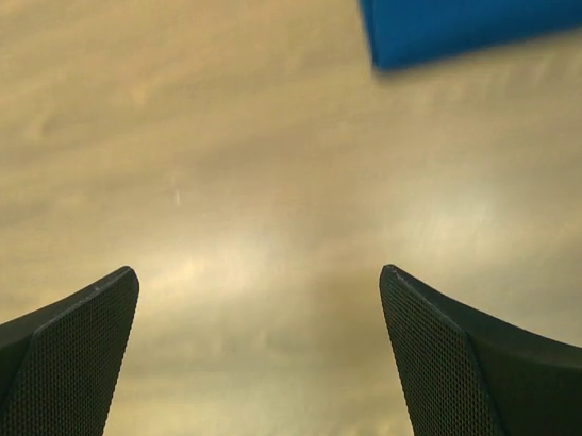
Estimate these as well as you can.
How much farther forward along the gripper's pointing direction is the blue cloth at (427,12) than the fingertips? Tell me briefly.

About 0.193 meters along the axis.

Tell me the sideways offset of the blue cloth at (427,12) relative to the end effector. Tell me briefly.

It's 0.107 meters right.

